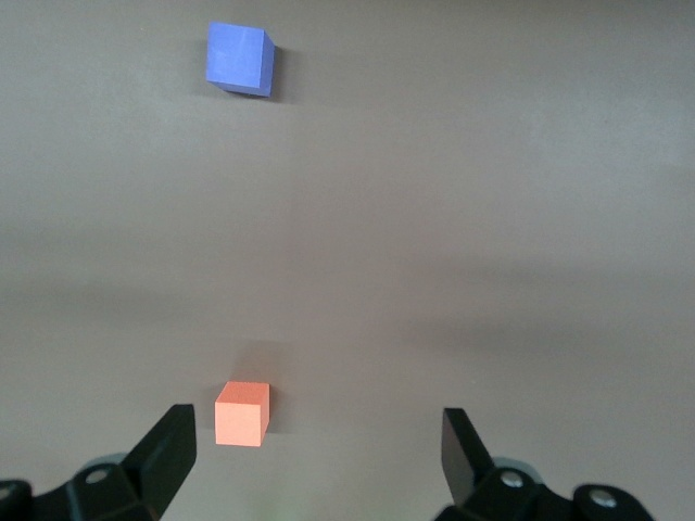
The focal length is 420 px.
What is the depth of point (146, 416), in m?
0.615
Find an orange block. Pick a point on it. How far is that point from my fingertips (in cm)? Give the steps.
Where the fingertips would meet: at (322, 415), depth ≈ 16.4 cm
Orange block: at (242, 414), depth ≈ 55.3 cm
Ahead = object depth - fingertip depth = 55.3 - 16.4 = 38.9 cm
Right of the fingertips ≈ -13.1 cm
Down from the fingertips ≈ 14.1 cm
Straight-line distance = sqrt(ahead^2 + right^2 + down^2) = sqrt(38.9^2 + (-13.1)^2 + 14.1^2) = 43.4 cm
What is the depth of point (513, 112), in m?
0.522
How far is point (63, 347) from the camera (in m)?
0.592
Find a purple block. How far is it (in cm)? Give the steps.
Pixel: (239, 58)
Opposite edges: (206, 55), (274, 64)
Size in the image = sqrt((274 - 206)^2 + (64 - 55)^2) = 69 px
True size ≈ 7.6 cm
Distance = focal length * true size / size in the image = 420 * 7.6 / 69 = 46.3 cm
